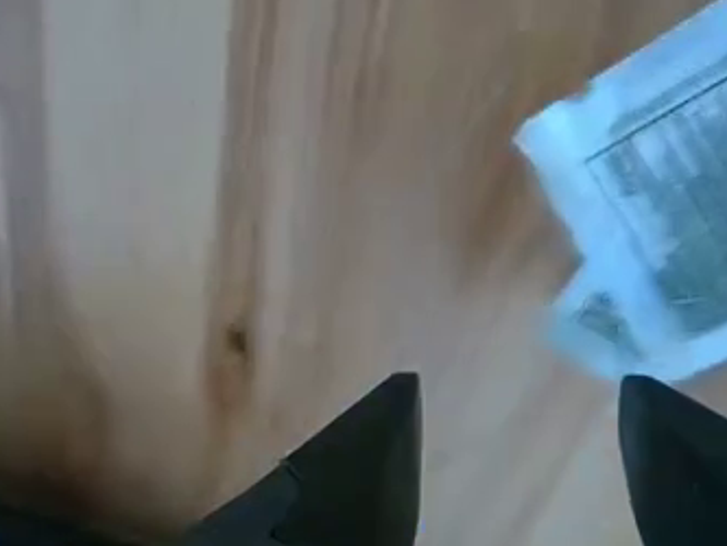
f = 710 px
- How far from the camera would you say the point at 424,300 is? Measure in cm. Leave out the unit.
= 12.2
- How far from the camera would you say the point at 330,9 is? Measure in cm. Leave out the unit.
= 10.6
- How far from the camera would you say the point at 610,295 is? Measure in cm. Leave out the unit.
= 11.1
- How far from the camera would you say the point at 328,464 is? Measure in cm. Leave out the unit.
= 7.4
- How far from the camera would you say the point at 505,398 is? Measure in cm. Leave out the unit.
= 12.6
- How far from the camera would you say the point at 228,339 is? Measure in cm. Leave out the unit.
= 13.9
